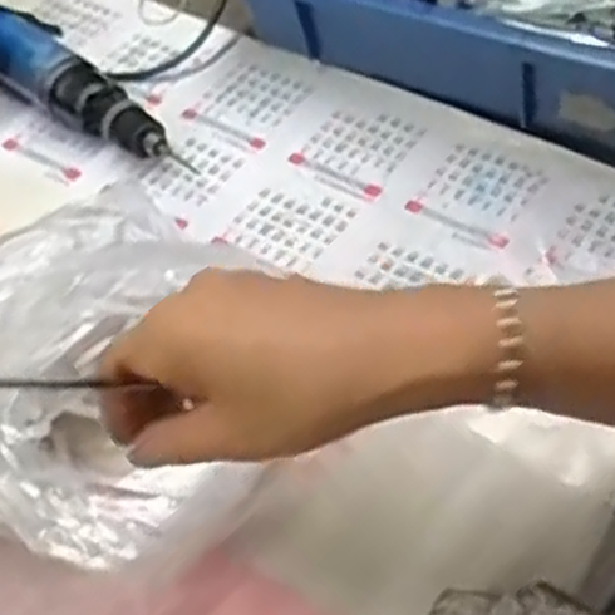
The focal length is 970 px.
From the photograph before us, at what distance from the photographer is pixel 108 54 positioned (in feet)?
2.135

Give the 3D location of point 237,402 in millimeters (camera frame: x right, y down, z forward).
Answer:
(-23, 32, 346)

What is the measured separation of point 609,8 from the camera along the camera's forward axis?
0.495m

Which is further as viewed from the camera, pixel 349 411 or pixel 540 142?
pixel 540 142

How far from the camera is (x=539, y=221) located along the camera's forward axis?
0.515m

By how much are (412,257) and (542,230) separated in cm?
7.2

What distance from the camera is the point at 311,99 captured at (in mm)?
602

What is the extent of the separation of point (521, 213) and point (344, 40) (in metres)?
0.159

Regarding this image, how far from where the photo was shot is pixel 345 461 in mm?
437

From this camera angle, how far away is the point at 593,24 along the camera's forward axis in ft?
1.632

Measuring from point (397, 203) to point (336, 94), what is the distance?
0.334 feet

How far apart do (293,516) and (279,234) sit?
0.168m

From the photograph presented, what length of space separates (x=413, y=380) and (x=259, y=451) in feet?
0.204

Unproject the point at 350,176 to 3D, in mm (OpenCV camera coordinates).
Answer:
(25, -76, 558)

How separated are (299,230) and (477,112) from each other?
5.07 inches

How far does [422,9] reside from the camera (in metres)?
0.516

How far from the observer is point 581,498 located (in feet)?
1.358

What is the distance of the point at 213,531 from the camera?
43.3cm

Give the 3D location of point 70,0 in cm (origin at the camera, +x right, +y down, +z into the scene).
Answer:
(-16.8, -22.0, 70.2)
